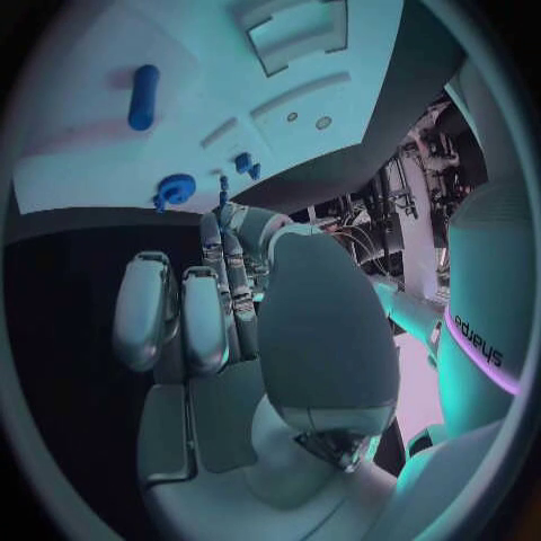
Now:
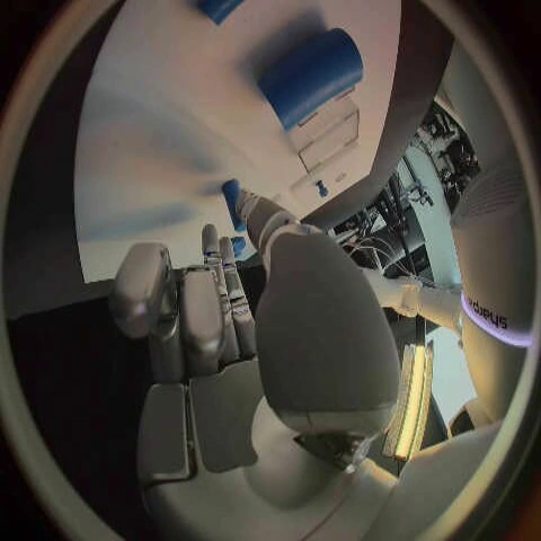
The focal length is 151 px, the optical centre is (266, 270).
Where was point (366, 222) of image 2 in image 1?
[349, 213]
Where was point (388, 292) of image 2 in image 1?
hidden
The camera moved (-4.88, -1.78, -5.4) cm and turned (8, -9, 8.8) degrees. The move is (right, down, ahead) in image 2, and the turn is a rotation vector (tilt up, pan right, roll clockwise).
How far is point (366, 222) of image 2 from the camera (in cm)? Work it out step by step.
Match in image 1: (349, 213)
Lens distortion: too large to triangulate
Estimated depth: about 118.9 cm
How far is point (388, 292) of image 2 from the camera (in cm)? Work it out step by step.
Match in image 1: hidden, so can't triangulate
Estimated depth: about 40.9 cm
